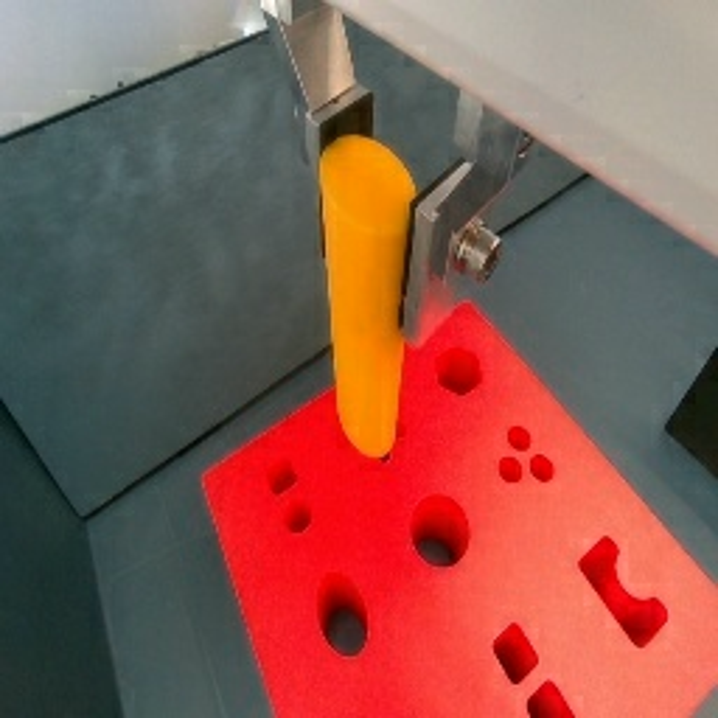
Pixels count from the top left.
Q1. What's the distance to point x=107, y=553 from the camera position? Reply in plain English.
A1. The z-distance from the camera to point x=107, y=553 is 12.8 inches.

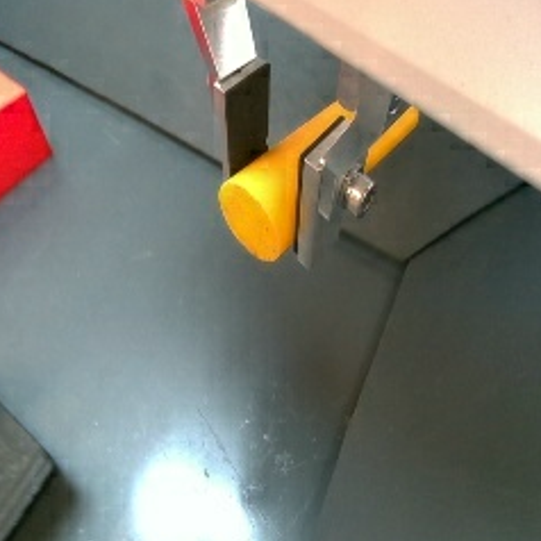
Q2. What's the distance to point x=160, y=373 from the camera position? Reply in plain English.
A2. The z-distance from the camera to point x=160, y=373 is 8.9 inches.

